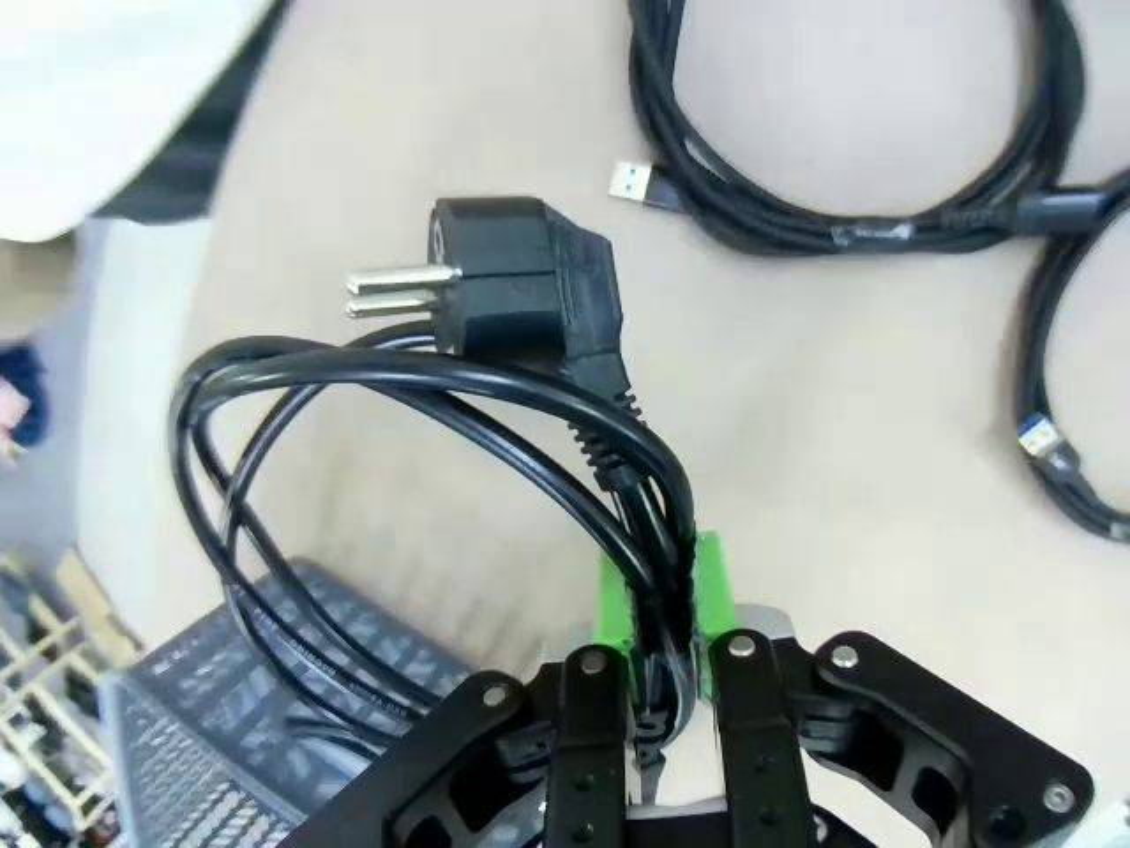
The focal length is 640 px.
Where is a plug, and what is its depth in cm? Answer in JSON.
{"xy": [516, 287], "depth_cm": 11.3}
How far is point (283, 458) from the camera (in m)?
0.288
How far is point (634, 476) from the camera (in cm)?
13.0
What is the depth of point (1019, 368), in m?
0.187
